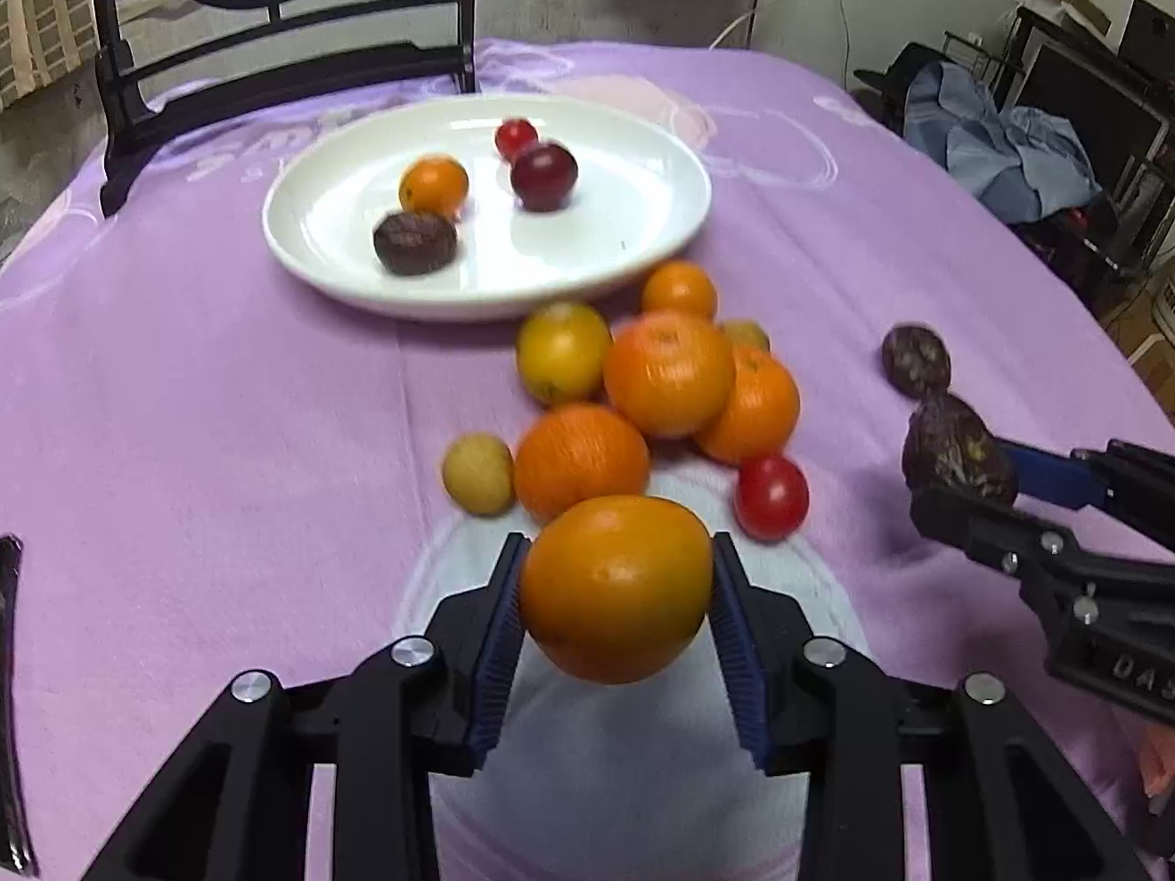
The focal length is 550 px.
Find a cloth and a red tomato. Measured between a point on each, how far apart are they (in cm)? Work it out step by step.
Cloth: at (180, 452), depth ≈ 18.0 cm
Red tomato: at (772, 497), depth ≈ 18.0 cm
Gap in the image plane ≈ 24.1 cm
Depth gap = 18.0 − 18.0 = 0.0 cm
Distance = √(gap in the image plane² + depth gap²) = √(24.1² + 0.0²) = 24.1 cm
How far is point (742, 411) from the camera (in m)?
0.191
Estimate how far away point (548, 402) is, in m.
0.207
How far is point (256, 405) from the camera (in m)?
0.201
